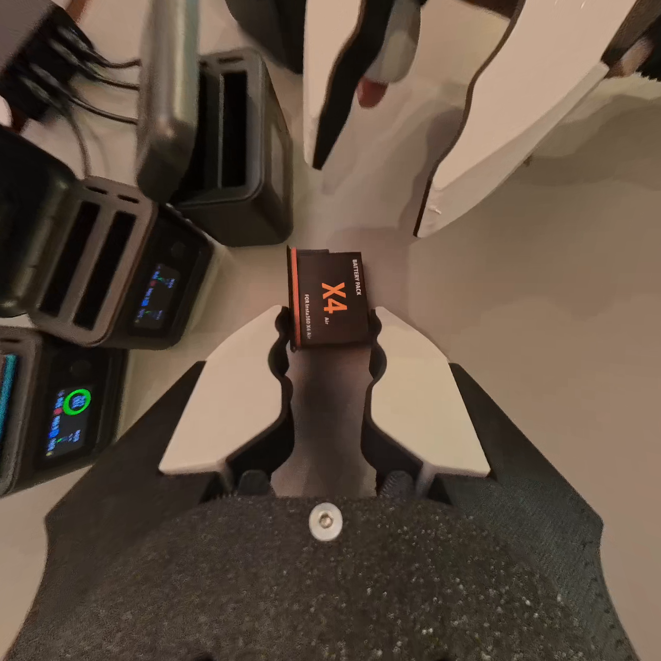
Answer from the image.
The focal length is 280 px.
### So how far away from us is point column 485, row 225 in this picture? (in millimetres) Number only.
154

### Point column 267, row 104 or point column 316, row 64, which one's closer?
point column 316, row 64

### distance camera point column 622, row 363
(in millimetres) Number only.
138

### Out of point column 59, row 304 and point column 81, row 3, which one is the farther away?
point column 81, row 3

### Please verify whether the lens is less than 300 millimetres from point column 641, row 507. Yes or no?
yes

### Can you measure point column 641, row 507 to point column 59, row 304? (in millimetres) Number only.
293

